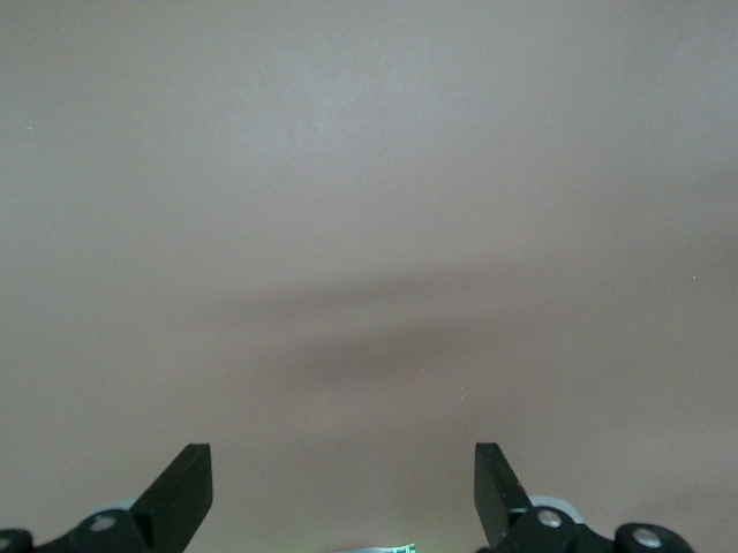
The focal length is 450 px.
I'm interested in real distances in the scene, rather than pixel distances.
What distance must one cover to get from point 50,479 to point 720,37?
102.3 cm

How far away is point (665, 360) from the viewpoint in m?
0.608

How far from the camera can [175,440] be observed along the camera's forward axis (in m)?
0.609

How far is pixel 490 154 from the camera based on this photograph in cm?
53.8

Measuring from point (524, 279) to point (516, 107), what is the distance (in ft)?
0.691

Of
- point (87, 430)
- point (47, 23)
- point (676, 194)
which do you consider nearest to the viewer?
point (47, 23)

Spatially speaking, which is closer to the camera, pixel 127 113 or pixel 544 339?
pixel 127 113

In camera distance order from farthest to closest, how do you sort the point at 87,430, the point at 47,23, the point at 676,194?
the point at 87,430 > the point at 676,194 > the point at 47,23

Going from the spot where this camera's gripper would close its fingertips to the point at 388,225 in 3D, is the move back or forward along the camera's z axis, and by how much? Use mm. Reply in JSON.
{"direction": "forward", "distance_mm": 389}

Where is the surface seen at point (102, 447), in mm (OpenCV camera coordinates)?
(-371, 228, 607)

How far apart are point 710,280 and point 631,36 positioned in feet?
1.072

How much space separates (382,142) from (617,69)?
28.9 cm

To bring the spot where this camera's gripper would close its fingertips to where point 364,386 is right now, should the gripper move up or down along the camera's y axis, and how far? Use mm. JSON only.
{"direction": "down", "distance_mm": 79}

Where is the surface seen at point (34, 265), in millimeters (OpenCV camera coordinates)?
(-418, -20, 547)

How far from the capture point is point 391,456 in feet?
2.057

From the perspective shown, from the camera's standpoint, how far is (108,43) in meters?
0.495

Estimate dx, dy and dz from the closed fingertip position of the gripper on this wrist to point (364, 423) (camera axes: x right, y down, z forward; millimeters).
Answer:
(0, 133, 450)

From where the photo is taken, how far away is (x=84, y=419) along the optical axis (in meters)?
0.597

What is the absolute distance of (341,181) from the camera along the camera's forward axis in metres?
0.539

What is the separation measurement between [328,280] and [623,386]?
432 millimetres

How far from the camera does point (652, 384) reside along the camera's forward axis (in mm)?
615

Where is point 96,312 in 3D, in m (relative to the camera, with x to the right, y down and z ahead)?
(-0.351, 0.040, 0.564)

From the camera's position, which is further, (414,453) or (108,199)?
(414,453)

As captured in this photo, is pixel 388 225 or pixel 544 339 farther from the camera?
pixel 544 339

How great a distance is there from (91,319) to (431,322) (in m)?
0.436

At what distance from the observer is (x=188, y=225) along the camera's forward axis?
0.544 meters

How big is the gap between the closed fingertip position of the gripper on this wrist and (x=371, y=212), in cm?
41.2
